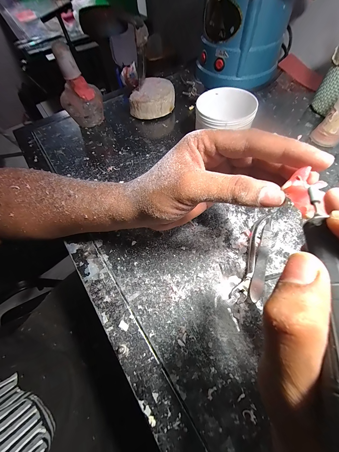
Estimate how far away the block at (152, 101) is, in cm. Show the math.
Edge pixels: (129, 98), (175, 98)
True size ≈ 9.3 cm
Size in the image = 175 − 129 = 46 px
Focal length ≈ 180 px
Depth = focal length × true size ÷ size in the image = 180 × 9.3 ÷ 46 = 36.4 cm
